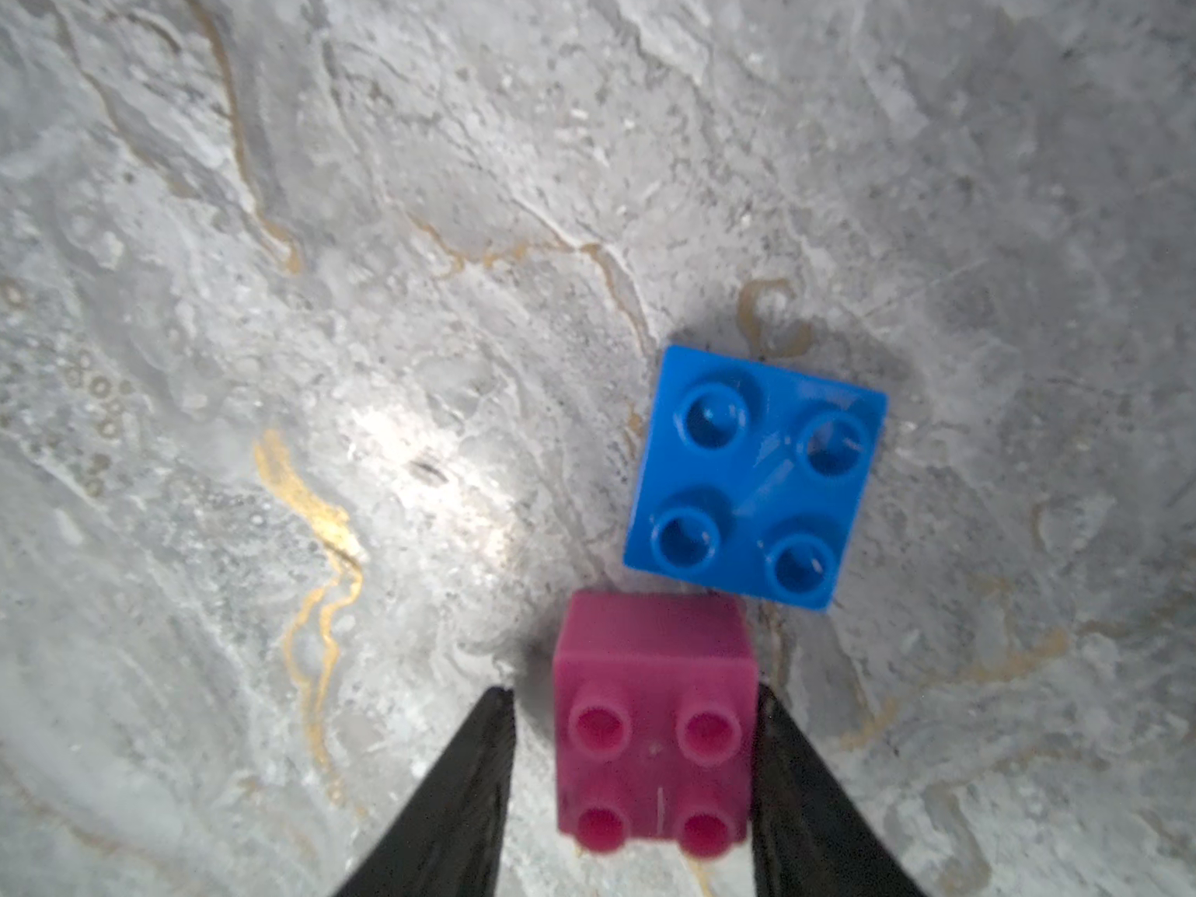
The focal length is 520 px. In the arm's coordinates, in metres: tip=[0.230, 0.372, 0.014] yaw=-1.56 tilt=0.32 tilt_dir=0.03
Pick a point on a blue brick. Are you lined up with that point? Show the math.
Blue brick: at (755, 478)
Where the gripper would land: (634, 718)
Gap right in the picture ~ 0.018 m
Gap up in the picture ~ 0.044 m
Picture right, in the arm's axes = (cos(yaw), sin(yaw)) = (cos(-1.56), sin(-1.56)) = (0.011, -1.000)
Picture up, in the arm's axes = (-sin(yaw), cos(yaw)) = (1.000, 0.011)
Move = gap right * picture right + gap up * picture up = 0.018 * (0.011, -1.000) + 0.044 * (1.000, 0.011) = (0.044, -0.018) m
Goal = tip + move = (0.230, 0.372) + (0.044, -0.018) = (0.274, 0.354) m
Length of the move = sqrt(0.044**2 + (-0.018)**2) = 0.048 m
Lined up (within 0.02 m)? 0.048 >= 0.02, so no
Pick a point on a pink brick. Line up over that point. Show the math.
Pink brick: at (653, 739)
Where the gripper would land: (634, 718)
Gap right in the picture ~ 0.003 m
Gap up in the picture ~ 0.007 m (as if seen from straight overhead; perspective puts the point's pixel below the landing spot)
Picture right, in the arm's axes = (cos(yaw), sin(yaw)) = (cos(-1.56), sin(-1.56)) = (0.011, -1.000)
Picture up, in the arm's axes = (-sin(yaw), cos(yaw)) = (1.000, 0.011)
Move = gap right * picture right + gap up * picture up = 0.003 * (0.011, -1.000) + 0.007 * (1.000, 0.011) = (0.007, -0.003) m
Goal = tip + move = (0.230, 0.372) + (0.007, -0.003) = (0.237, 0.369) m
Length of the move = sqrt(0.007**2 + (-0.003)**2) = 0.008 m
Lined up before moving (within 0.02 m)? 0.008 < 0.02, so yes
